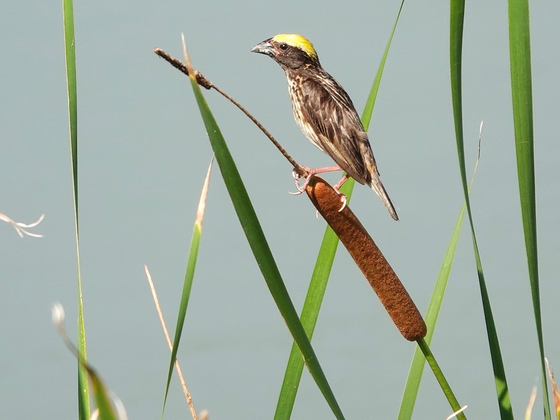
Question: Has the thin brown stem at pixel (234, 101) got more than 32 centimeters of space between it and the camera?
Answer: Yep

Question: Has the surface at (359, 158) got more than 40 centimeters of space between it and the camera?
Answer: Yep

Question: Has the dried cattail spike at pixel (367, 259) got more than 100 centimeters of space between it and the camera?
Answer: Nope

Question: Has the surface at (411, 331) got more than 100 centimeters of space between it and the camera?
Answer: Nope

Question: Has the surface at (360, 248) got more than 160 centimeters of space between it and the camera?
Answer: Nope

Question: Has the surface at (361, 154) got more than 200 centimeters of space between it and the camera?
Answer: Nope

